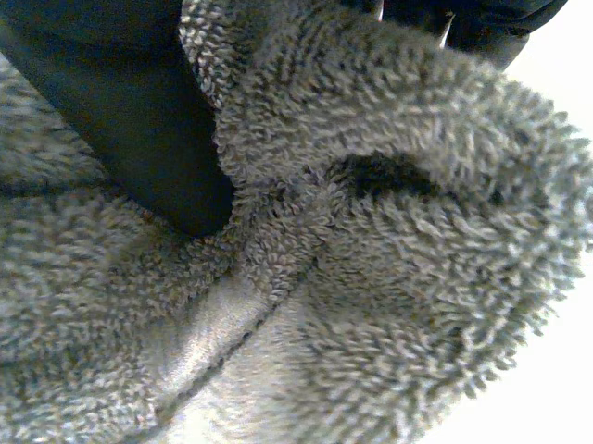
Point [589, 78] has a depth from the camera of 40.0 cm.
